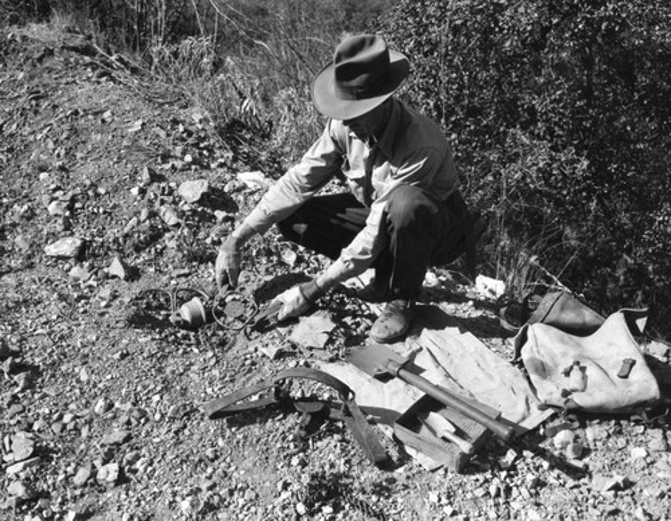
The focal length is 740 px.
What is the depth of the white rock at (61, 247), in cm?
386.5
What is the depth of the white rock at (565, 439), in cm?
283.8
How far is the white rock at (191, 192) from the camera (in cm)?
416.4
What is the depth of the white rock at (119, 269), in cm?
375.0
